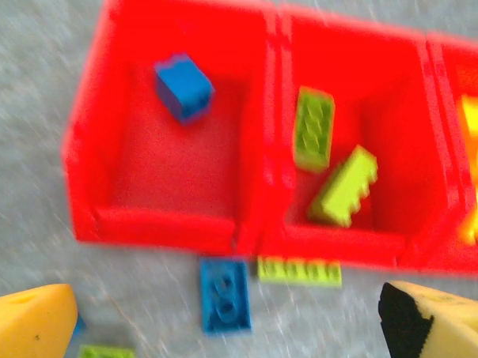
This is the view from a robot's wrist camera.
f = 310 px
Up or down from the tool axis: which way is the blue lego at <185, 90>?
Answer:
It's up in the gripper's frame.
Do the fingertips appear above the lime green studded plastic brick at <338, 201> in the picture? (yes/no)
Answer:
No.
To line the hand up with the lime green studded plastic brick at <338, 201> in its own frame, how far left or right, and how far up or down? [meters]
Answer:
Go 0.084 m right and 0.041 m down.
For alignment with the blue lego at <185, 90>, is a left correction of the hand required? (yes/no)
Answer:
Yes
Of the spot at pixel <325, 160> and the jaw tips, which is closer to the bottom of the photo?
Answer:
The jaw tips are nearer the bottom of the photo than the spot at pixel <325, 160>.
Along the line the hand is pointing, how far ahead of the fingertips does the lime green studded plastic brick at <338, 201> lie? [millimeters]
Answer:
Roughly 136 mm ahead of the tips.
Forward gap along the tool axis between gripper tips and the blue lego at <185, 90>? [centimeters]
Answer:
Approximately 18.1 cm.
